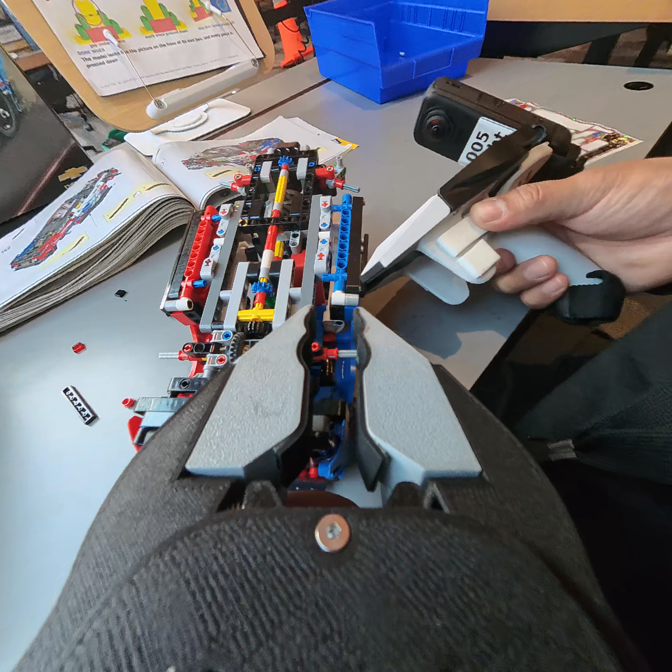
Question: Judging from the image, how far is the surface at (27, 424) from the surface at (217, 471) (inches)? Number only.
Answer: 10.9

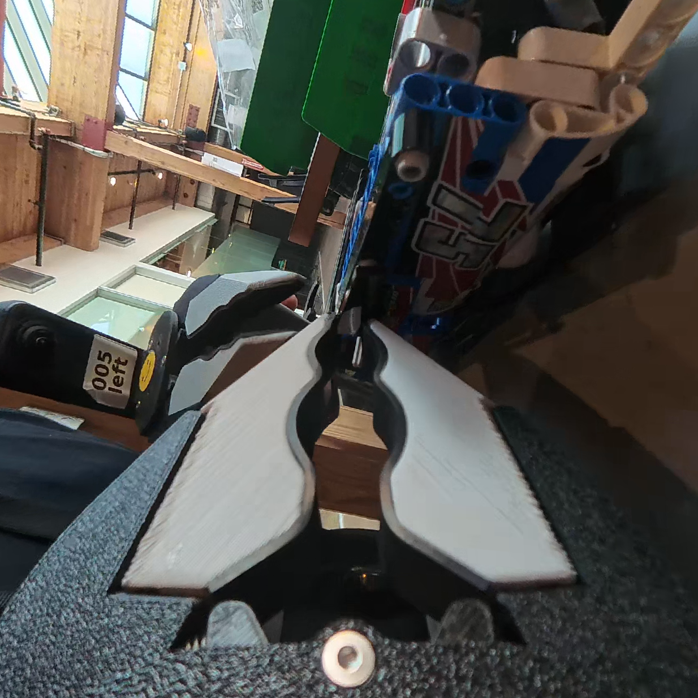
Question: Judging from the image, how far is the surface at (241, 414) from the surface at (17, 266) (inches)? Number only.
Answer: 208.0

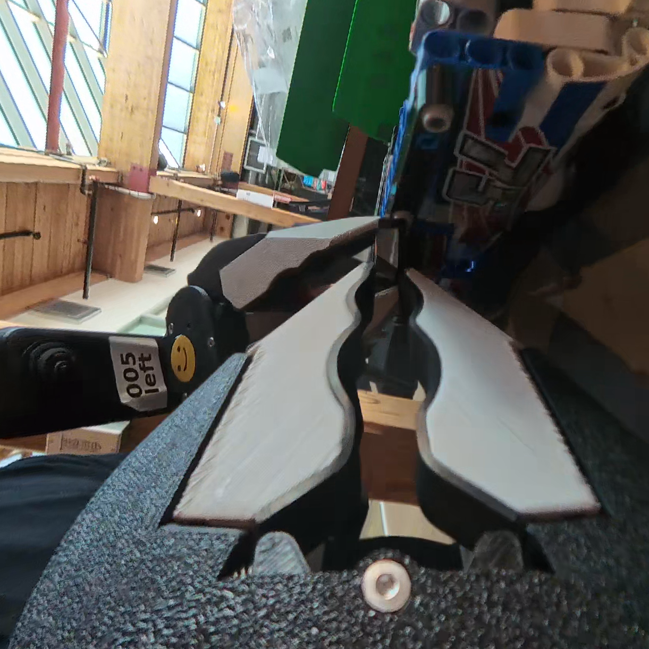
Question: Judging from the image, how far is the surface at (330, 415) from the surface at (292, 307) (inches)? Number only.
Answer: 5.6

